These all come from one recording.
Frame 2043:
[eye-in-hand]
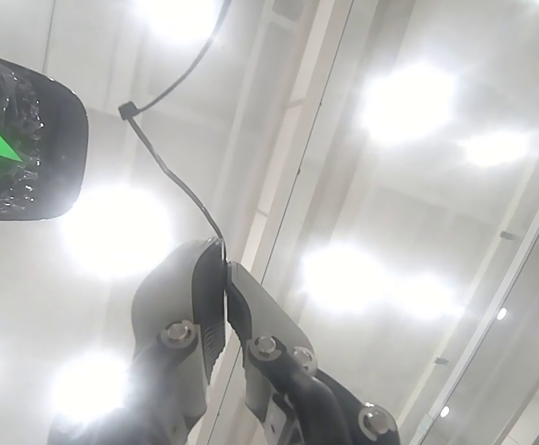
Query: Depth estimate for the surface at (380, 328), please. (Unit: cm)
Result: 419 centimetres
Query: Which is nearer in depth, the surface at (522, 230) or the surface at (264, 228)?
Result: the surface at (522, 230)
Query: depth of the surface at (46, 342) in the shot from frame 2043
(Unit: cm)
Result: 337 centimetres
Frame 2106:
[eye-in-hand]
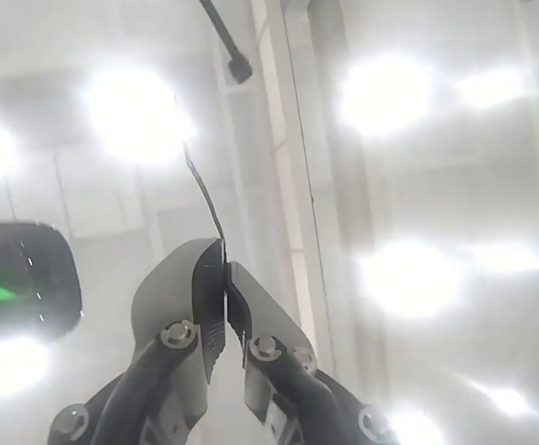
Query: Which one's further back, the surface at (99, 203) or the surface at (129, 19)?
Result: the surface at (129, 19)
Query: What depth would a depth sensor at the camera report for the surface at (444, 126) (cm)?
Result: 410 centimetres
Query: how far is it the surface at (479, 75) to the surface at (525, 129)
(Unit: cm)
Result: 80 centimetres
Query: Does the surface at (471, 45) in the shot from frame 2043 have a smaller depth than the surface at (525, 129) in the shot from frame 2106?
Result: nope
